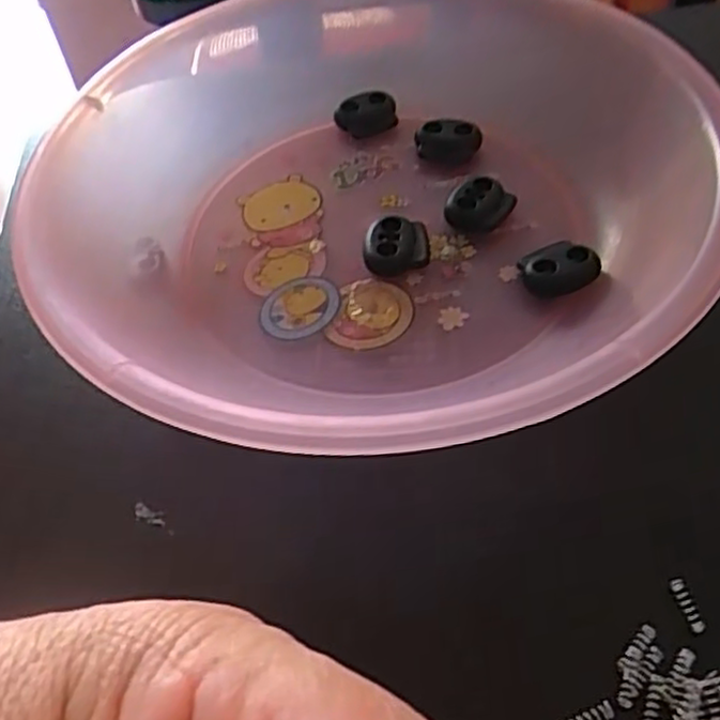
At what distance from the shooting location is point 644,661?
15.5 centimetres

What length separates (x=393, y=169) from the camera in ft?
0.842

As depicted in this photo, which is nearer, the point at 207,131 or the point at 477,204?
the point at 477,204

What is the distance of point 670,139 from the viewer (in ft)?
0.674

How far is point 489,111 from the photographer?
263mm

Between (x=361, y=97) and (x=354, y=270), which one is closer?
(x=354, y=270)

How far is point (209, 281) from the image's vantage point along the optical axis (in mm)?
233

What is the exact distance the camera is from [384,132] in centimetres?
26.8

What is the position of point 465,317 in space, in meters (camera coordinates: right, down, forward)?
(0.029, -0.012, 0.214)

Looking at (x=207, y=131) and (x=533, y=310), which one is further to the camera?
(x=207, y=131)

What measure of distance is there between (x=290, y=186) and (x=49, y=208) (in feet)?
0.252

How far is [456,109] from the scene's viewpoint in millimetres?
264

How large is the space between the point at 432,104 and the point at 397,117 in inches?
0.52

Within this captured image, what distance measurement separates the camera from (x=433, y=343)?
0.692 feet

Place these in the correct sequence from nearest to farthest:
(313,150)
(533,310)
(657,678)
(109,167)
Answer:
(657,678), (533,310), (109,167), (313,150)

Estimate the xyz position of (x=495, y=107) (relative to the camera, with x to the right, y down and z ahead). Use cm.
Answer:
(4.6, -8.6, 26.3)

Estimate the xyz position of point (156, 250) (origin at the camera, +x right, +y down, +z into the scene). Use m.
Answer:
(-0.063, -0.034, 0.241)

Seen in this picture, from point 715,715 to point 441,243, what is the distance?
13.9 cm

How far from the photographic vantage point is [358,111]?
269 mm

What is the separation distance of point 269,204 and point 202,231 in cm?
2.3

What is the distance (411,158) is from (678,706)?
179mm

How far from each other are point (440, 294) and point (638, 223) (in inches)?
2.23

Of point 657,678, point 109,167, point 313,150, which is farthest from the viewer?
point 313,150
